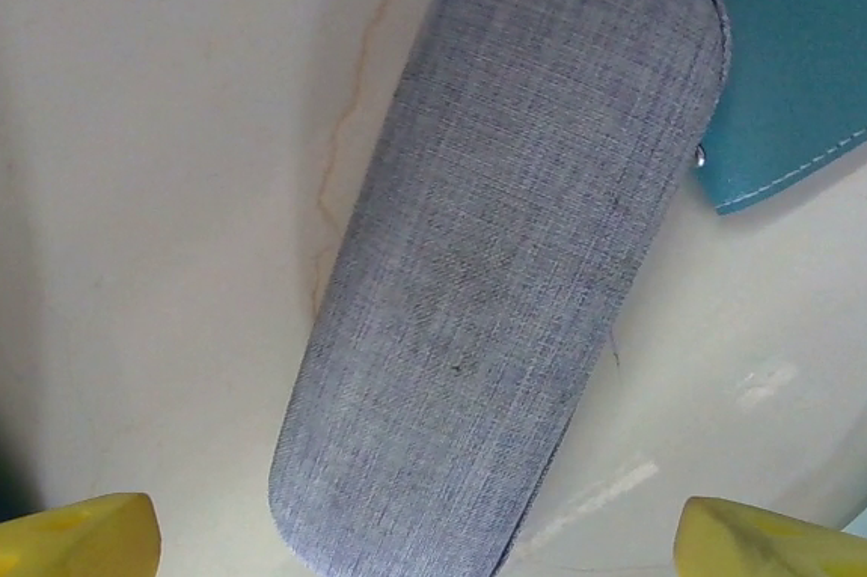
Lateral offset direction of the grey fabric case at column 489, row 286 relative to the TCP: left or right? right
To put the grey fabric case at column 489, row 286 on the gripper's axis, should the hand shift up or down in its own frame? up
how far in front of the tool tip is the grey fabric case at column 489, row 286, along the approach about 4.3 centimetres
